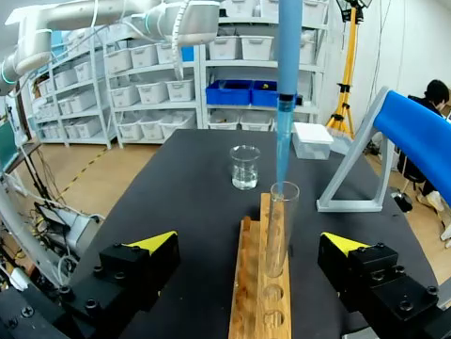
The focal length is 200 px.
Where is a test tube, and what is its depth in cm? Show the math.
Pixel: (280, 237)
Endpoints: (267, 228), (292, 230)
Size in pixels = √((292 − 267)² + (230 − 228)²) = 25 px
True size ≈ 2.0 cm
Depth = focal length × true size / size in pixels = 200 × 2.0 / 25 = 16.0 cm
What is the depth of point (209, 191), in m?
0.445
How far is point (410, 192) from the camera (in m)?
1.583
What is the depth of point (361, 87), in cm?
203.6
